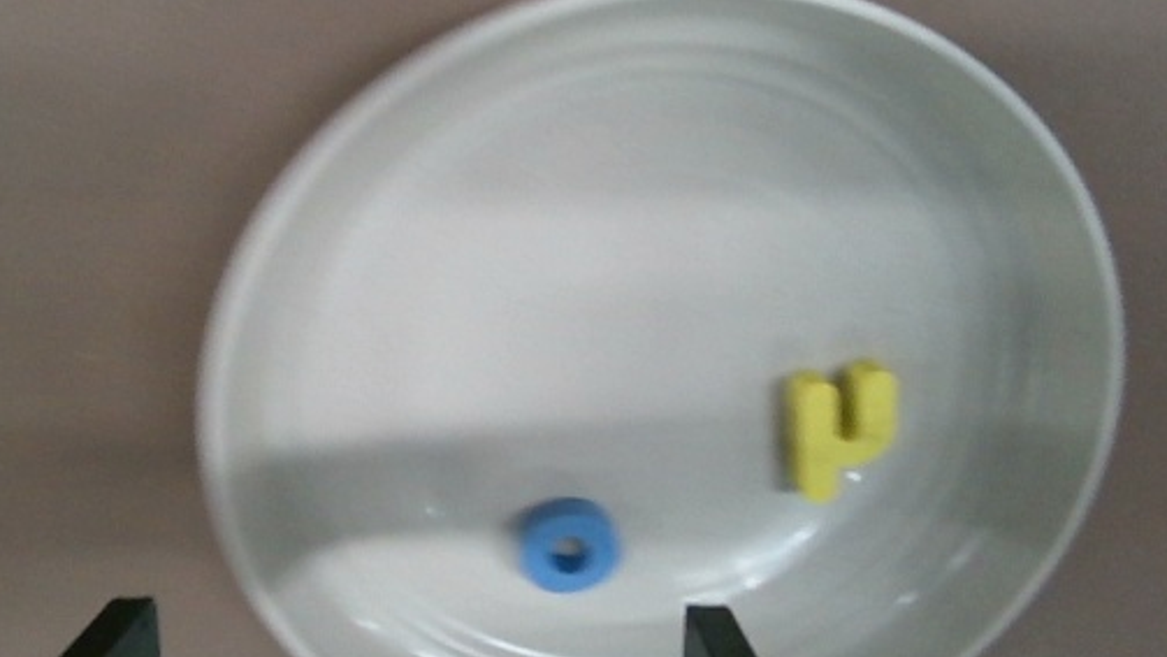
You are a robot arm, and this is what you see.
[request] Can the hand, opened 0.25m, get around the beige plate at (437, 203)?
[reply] Yes.
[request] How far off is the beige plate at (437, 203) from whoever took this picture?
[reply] Roughly 19.5cm.
